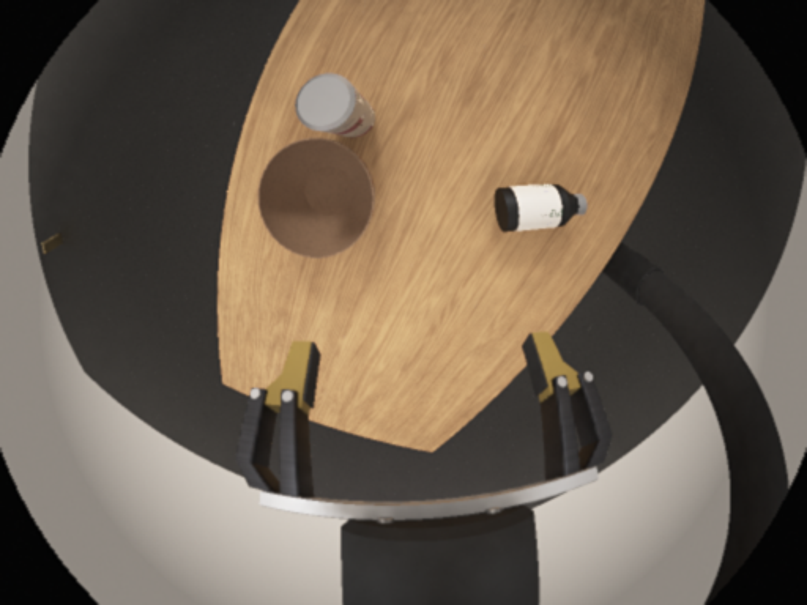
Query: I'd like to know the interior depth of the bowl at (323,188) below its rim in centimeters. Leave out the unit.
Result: 6.8
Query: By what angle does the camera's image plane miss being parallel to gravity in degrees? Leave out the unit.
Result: 58
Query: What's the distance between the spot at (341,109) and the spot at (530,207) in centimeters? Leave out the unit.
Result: 23.2
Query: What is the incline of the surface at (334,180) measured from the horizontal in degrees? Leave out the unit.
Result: 0
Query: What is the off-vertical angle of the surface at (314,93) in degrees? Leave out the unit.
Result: 89
